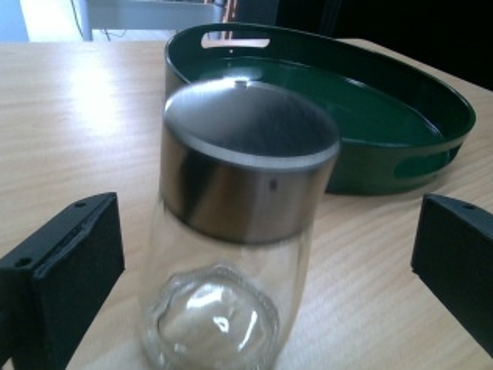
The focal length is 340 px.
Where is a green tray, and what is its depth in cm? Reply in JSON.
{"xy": [400, 113], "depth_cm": 41.1}
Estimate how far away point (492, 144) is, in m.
0.380
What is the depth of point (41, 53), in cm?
38.1
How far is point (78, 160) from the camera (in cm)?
23.8
